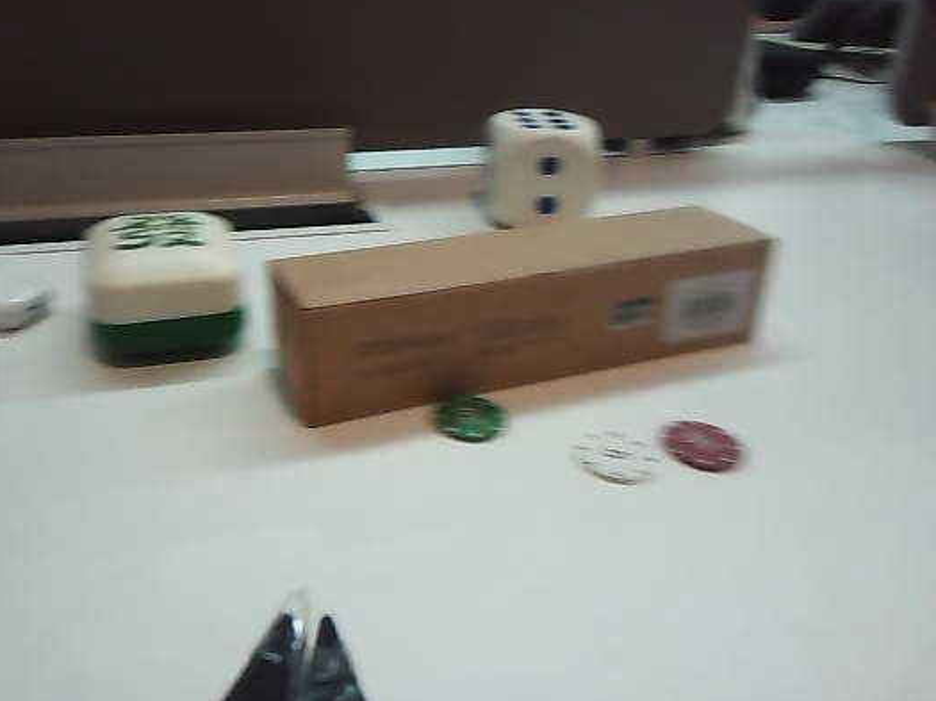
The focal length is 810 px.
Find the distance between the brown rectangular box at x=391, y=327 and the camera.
40.0 cm.
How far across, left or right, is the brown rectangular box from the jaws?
Right 1.2 cm.
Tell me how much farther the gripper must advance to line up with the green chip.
27.5 cm.
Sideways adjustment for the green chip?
Right 5.2 cm.
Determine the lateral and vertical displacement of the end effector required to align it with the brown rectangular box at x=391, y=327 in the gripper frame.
Right 1.2 cm / down 11.5 cm.
